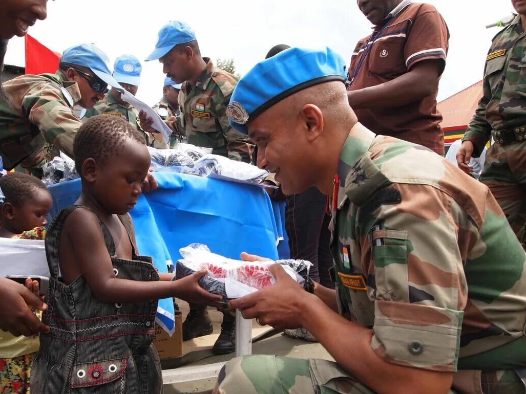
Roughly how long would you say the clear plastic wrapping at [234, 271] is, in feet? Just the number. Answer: 1
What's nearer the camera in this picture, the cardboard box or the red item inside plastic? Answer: red item inside plastic
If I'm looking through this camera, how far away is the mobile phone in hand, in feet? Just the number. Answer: 5
